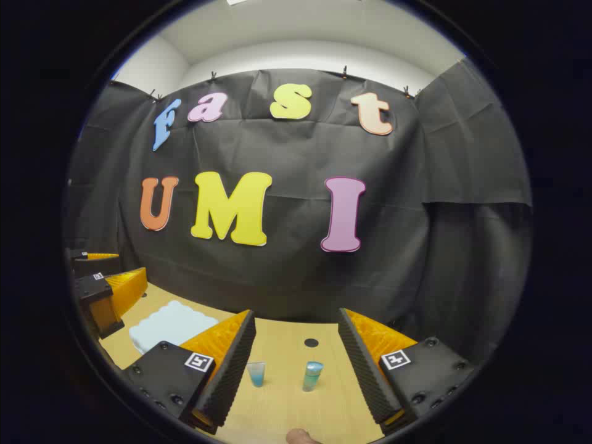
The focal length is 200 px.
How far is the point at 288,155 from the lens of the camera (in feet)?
2.57

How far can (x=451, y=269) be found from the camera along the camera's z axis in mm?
657

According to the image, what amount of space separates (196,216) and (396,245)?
0.88 meters

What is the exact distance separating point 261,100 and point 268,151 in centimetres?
31.2

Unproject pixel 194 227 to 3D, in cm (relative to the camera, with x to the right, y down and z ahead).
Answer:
(-45.0, 2.0, 82.3)

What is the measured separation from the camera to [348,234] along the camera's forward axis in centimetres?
76.7

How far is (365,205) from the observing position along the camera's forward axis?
76.8 cm

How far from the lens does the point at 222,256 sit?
0.82m

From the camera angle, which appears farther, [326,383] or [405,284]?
[405,284]

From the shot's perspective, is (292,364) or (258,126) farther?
(258,126)

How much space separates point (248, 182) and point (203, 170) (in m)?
0.24

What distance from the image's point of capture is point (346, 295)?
79.1cm

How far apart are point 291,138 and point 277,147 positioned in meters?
0.07

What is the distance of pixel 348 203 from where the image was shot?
0.77 m

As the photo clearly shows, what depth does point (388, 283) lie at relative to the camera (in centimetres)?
77.7

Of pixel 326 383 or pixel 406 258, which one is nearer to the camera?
pixel 326 383

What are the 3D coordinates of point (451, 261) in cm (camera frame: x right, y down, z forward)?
(66.9, 17.1, 66.4)
